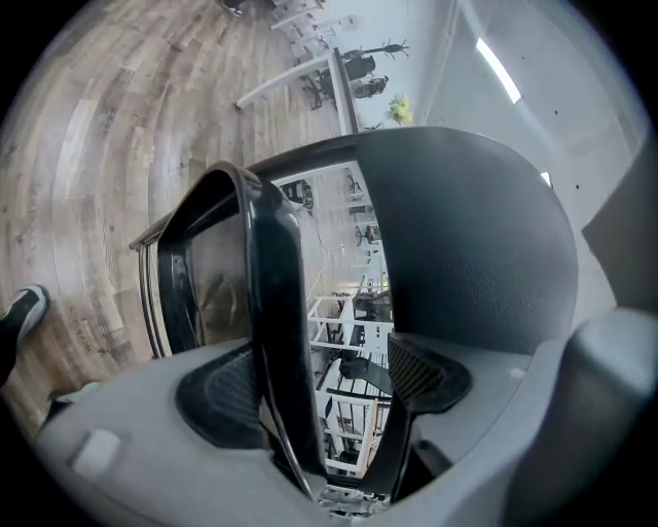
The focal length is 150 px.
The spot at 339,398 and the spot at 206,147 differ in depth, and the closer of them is the spot at 206,147.
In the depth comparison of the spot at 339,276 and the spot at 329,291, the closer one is the spot at 329,291.
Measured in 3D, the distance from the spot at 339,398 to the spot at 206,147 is 2.44 meters.
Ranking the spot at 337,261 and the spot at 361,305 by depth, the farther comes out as the spot at 337,261.
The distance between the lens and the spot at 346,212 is 3.91 meters.
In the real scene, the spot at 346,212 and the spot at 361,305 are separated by 2.66 meters, point to point.
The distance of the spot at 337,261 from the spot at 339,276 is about 0.28 meters.
